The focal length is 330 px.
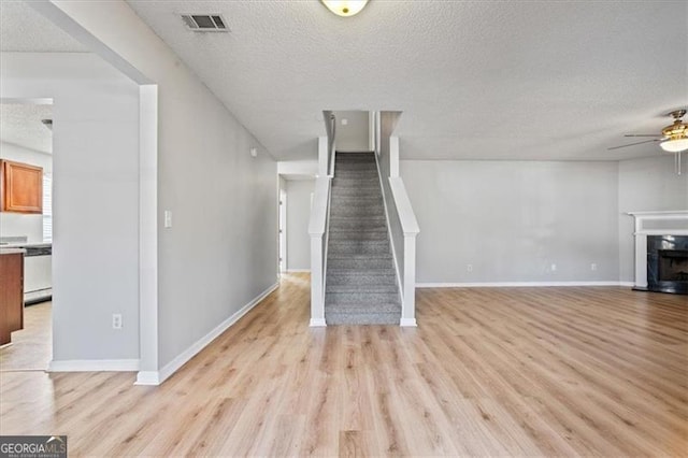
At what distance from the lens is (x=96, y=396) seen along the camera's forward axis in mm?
2158

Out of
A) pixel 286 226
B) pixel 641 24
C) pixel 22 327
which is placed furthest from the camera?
pixel 286 226

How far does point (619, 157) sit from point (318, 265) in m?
6.32

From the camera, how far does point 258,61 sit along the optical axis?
2.65 meters

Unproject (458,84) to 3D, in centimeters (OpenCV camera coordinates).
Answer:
(108, -136, 310)

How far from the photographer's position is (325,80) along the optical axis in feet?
9.78

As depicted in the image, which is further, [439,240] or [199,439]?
[439,240]

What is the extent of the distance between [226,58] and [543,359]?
359 centimetres

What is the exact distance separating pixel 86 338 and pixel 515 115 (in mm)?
4851

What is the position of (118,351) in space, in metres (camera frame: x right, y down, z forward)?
(-1.75, 0.95, 2.55)

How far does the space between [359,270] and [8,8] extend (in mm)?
3937

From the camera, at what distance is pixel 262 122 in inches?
162

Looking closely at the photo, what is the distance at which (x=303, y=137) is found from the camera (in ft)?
15.9

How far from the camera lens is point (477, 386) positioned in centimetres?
229

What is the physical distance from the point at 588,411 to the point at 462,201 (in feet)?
15.9

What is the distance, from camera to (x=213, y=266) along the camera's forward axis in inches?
131

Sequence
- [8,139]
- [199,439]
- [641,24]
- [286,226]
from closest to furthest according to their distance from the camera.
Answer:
[199,439] < [641,24] < [8,139] < [286,226]

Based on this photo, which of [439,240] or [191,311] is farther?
[439,240]

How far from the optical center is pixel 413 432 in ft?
5.81

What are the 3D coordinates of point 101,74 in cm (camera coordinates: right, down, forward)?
(-189, -121, 257)

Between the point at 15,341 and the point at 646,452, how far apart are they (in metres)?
5.05

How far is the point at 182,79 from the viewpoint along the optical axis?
2691mm

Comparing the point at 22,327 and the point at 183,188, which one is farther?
the point at 22,327
